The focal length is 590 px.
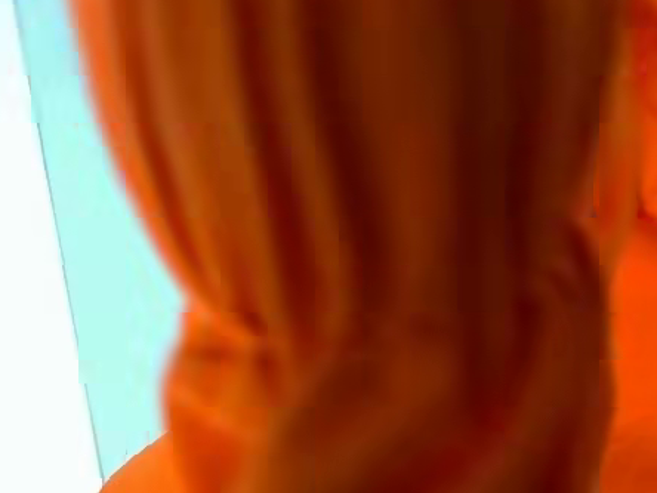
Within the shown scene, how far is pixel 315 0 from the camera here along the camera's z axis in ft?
0.226

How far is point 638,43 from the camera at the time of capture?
0.197 m

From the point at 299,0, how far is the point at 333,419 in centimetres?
5.0

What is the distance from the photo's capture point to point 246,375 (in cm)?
7.4

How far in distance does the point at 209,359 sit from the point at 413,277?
0.097ft

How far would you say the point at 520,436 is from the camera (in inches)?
2.90

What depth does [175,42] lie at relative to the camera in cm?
8.9

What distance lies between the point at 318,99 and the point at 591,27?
7.1 cm

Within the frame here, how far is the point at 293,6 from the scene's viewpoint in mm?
69

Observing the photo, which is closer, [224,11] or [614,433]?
[224,11]

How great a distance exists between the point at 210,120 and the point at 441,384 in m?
0.049

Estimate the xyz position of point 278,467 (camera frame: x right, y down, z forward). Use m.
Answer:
(-0.006, 0.027, 0.070)

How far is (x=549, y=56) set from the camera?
91 mm

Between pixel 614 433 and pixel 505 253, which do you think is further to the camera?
pixel 614 433

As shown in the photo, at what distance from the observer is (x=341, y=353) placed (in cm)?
7.4

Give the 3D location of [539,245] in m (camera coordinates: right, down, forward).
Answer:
(0.031, 0.000, 0.088)

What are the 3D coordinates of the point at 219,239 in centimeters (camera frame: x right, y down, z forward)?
(-1.5, -0.1, 7.9)

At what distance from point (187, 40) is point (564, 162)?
60mm

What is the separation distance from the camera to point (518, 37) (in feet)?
0.276

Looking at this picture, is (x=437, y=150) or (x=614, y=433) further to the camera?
(x=614, y=433)

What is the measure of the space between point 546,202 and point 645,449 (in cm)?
16.2
